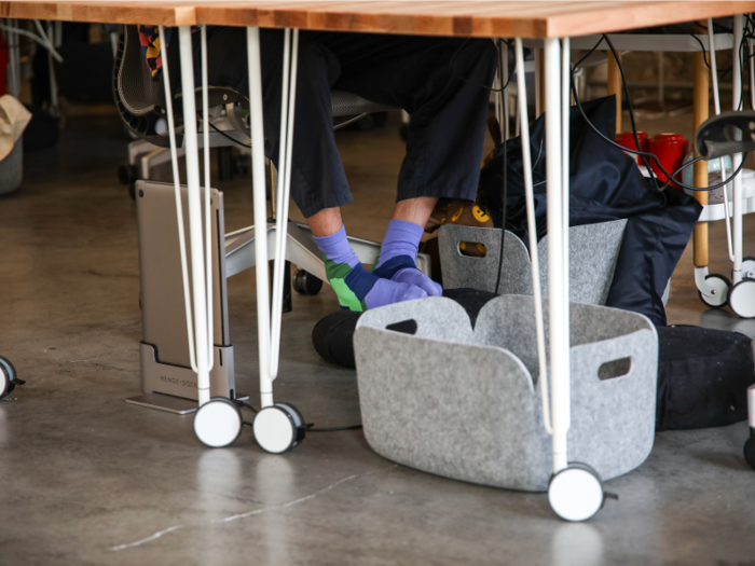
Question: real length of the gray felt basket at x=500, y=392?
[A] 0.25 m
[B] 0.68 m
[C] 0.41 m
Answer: [C] 0.41 m

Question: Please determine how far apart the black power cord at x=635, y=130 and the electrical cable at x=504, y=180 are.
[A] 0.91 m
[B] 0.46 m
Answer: [B] 0.46 m

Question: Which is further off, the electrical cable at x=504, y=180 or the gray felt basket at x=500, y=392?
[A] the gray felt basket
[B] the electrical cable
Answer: [B] the electrical cable

